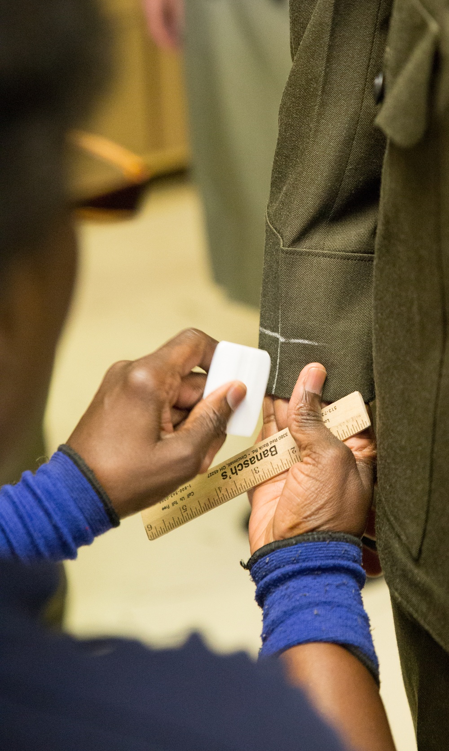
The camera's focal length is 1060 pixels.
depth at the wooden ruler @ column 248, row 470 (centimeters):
66.5
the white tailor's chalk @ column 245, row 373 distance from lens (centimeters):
64.5
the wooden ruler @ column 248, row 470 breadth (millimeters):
22
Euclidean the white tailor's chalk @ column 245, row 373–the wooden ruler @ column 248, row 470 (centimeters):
6.4
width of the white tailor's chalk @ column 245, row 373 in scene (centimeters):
3.8
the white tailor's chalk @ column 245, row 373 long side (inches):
2.2
